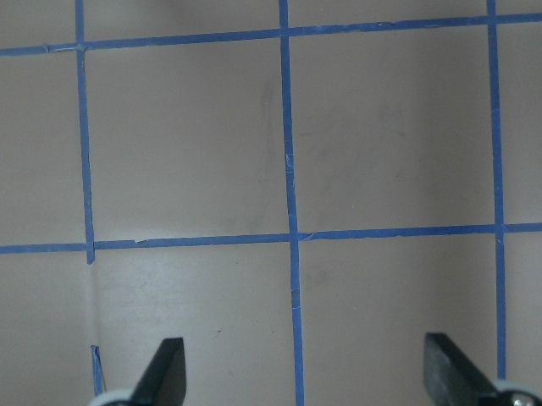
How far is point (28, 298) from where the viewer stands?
47.8cm

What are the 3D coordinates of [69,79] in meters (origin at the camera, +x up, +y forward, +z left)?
(0.144, 0.467, 0.248)

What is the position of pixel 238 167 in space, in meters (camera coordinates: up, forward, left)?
(0.039, 0.463, 0.045)

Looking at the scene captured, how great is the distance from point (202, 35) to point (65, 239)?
296 millimetres

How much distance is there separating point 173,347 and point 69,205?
0.40 meters

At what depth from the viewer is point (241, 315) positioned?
46.9cm

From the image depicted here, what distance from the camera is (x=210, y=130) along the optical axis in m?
0.46

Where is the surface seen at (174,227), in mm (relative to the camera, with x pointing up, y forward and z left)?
(-33, 469, 122)

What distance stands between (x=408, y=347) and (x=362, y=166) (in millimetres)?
222

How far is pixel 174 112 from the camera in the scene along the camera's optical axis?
1.521ft

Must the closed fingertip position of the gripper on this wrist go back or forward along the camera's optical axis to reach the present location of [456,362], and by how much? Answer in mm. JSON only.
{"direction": "back", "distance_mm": 38}

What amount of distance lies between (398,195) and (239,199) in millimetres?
187

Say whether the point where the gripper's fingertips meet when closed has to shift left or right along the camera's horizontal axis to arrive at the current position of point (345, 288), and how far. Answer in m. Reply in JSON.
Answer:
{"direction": "right", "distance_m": 0.071}

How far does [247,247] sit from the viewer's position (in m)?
0.47

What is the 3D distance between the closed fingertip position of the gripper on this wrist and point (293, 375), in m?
0.34

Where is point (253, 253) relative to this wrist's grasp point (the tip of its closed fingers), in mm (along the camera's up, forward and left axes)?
(-3, 307, 38)

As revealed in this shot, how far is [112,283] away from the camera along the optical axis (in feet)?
1.55

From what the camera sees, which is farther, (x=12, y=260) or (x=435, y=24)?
(x=12, y=260)

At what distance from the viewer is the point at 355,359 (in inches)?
18.35

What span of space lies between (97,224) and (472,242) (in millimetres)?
444

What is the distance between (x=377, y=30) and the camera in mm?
451

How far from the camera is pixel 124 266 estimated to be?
0.47 m

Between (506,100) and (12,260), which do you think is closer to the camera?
(506,100)

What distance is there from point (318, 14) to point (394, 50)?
97 mm
